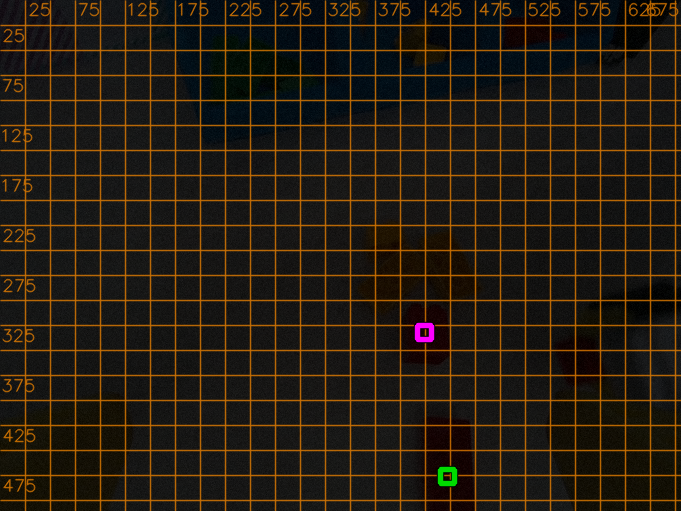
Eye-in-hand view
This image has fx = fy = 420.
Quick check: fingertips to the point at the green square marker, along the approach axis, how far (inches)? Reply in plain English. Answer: Still 4.9 in.
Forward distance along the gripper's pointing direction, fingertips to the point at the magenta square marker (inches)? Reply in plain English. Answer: The point at the magenta square marker: 7.8 in.
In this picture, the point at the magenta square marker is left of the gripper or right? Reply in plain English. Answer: Right, judging by the image.
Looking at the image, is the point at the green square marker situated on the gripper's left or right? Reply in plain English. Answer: From what I can see, right.
